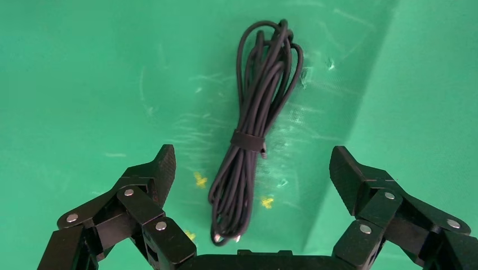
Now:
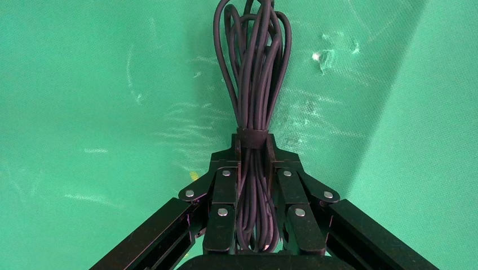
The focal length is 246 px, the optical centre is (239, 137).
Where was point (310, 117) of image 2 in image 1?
[294, 124]
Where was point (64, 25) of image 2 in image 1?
[88, 51]
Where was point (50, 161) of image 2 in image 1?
[78, 163]
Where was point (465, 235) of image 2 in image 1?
hidden
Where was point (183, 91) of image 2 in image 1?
[187, 104]
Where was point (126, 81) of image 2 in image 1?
[139, 96]
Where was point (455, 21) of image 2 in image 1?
[414, 41]
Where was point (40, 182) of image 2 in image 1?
[70, 181]
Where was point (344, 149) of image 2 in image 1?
[324, 151]
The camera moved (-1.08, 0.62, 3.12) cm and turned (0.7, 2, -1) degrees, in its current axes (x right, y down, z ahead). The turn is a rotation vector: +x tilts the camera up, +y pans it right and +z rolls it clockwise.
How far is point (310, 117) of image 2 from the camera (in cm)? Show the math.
Same point in image 1: (294, 124)
Lens distortion: small
Without the rotation = (294, 124) rotated by (-0.7, -2, 1) degrees = (285, 128)
Parallax in x = 285 - 310 = -25 px
Pixels from centre = 285 - 239 = 46 px
Depth = (focal length × move right - pixels from centre × move ahead) / parallax = (246 × (-1.08) - 46 × 3.12) / (-25) = (-265.68 - 143.52) / (-25) = -409.2 / (-25) = 16.4 cm
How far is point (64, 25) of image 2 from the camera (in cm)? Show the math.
Same point in image 1: (88, 51)
Lens distortion: small
Without the rotation = (88, 51) rotated by (-0.7, -2, 1) degrees = (78, 50)
Parallax in y = 50 - 25 = 25 px
Pixels from centre = 50 - 137 = -87 px
Depth = (focal length × move down - pixels from centre × move ahead) / parallax = (246 × 0.62 - (-87) × 3.12) / 25 = (152.52 - (-271.44)) / 25 = 423.96 / 25 = 17.0 cm
